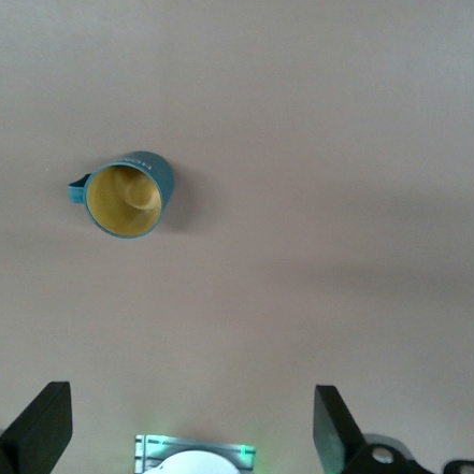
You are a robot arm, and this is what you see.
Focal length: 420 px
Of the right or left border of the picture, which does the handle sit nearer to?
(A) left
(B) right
A
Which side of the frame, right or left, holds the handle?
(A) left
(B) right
A
